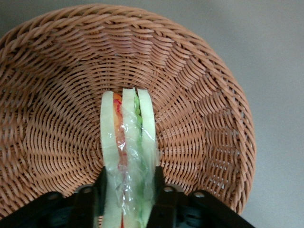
Work out how far the round reddish-brown wicker basket at (209, 114) is from the camera's viewpoint.
Answer:
206 mm
Check which of the sandwich at (128, 152) and the spot at pixel (219, 104) is farther from the camera.
Answer:
the spot at pixel (219, 104)
How far apart are the spot at pixel (124, 190) and the round reddish-brown wicker basket at (209, 114) in real space, point to point?
Answer:
120 mm
Which is at less depth: the spot at pixel (124, 190) or the spot at pixel (70, 60)?
Answer:
the spot at pixel (124, 190)
